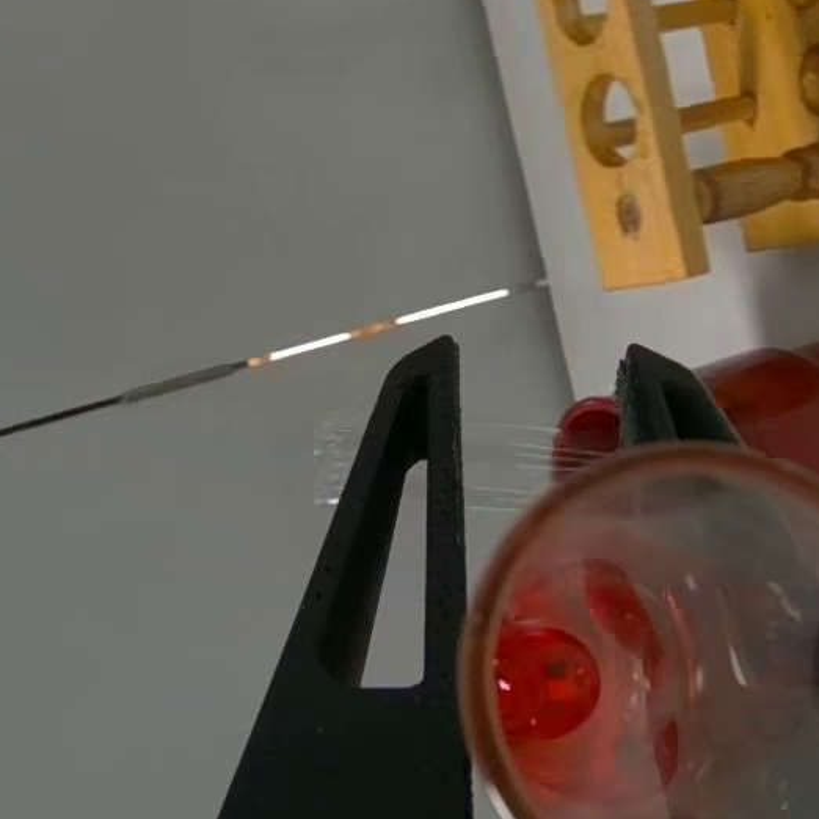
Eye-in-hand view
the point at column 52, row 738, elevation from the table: 0.262 metres
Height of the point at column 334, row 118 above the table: 0.079 metres
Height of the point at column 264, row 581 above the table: 0.164 metres
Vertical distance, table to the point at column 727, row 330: 0.000 metres
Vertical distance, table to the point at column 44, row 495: 0.236 metres
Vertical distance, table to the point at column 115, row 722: 0.238 metres
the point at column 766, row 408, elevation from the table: 0.053 metres
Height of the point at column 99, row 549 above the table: 0.223 metres
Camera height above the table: 0.238 metres
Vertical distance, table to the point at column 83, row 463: 0.219 metres
